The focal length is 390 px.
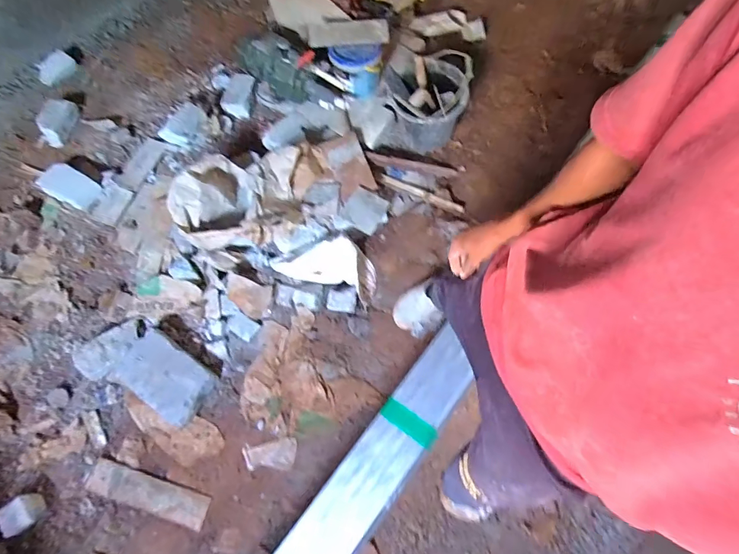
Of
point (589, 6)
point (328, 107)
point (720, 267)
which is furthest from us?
point (589, 6)

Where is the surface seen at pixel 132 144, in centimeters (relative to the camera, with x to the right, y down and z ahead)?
(-103.9, -58.1, 171.3)

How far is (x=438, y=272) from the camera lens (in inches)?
58.72

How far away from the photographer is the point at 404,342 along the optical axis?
55.47 inches

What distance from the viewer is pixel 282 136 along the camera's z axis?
164.6 centimetres

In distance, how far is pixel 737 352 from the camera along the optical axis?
19.6 centimetres

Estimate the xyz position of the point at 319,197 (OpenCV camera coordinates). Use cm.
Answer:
(-19.0, -30.0, 147.9)

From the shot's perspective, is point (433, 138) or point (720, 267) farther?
point (433, 138)

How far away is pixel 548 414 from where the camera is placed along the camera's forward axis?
1.406 feet

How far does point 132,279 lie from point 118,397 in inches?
16.81

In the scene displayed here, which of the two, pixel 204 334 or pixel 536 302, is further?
pixel 204 334

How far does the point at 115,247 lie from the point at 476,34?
1.862m

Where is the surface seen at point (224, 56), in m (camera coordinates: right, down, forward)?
(-0.704, -1.068, 1.888)

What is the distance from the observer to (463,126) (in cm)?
163.4

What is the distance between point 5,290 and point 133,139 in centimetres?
77.5

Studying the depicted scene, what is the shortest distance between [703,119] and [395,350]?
4.097 ft

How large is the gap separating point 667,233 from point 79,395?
166.5cm

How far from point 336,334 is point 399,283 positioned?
0.311 metres

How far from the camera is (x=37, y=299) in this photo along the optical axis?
1.453 metres

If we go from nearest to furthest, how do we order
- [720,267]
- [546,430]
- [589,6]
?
1. [720,267]
2. [546,430]
3. [589,6]

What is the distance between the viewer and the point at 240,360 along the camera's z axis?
1.394 metres

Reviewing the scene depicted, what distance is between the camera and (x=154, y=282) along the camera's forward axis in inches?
56.20

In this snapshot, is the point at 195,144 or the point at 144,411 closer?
the point at 144,411
